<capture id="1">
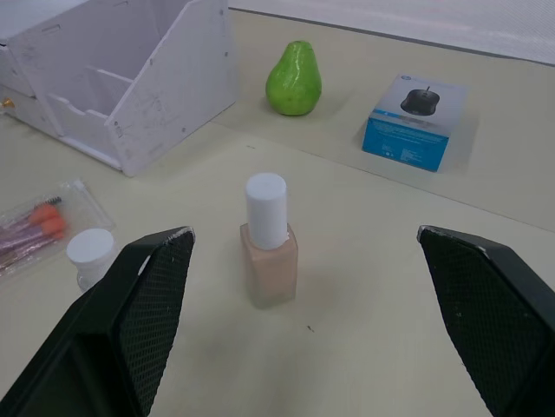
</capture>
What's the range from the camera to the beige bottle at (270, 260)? 21.2 centimetres
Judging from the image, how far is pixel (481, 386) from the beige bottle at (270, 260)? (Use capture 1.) 14.7 centimetres
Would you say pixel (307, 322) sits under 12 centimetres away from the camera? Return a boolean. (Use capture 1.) false
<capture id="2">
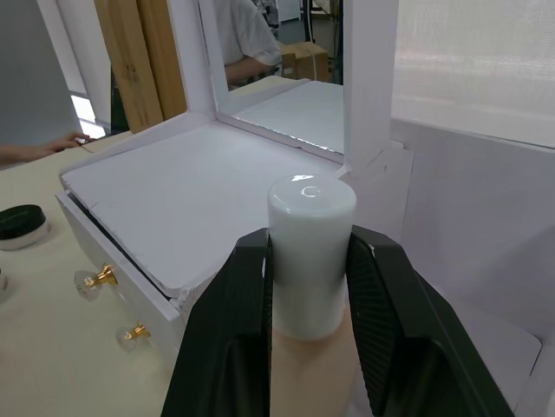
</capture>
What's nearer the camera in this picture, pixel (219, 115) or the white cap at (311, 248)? the white cap at (311, 248)
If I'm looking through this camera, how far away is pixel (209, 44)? 26.3 centimetres
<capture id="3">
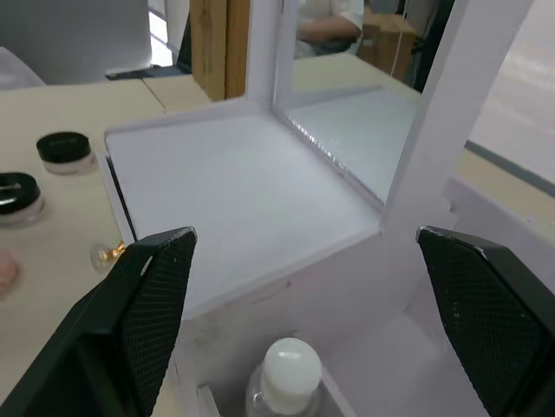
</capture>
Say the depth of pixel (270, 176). 21.4 centimetres
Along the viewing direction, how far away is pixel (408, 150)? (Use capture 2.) 22.2 centimetres
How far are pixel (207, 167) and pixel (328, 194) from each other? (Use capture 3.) 7.8 centimetres
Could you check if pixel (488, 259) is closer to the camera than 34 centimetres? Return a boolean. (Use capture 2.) true
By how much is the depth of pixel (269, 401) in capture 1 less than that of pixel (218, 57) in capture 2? 6.5 centimetres
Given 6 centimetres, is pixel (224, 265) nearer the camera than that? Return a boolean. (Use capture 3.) false
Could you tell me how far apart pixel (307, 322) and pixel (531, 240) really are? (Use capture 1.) 21.5 centimetres
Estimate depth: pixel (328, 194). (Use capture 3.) 20.4 centimetres
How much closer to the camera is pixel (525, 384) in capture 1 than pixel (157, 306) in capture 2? 7.6 centimetres
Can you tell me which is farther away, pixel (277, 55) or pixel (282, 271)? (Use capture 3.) pixel (277, 55)
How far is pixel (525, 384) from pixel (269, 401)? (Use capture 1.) 17.7 centimetres
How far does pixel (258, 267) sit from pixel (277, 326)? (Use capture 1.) 5.5 centimetres
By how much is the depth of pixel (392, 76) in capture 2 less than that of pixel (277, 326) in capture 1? 6.9 centimetres
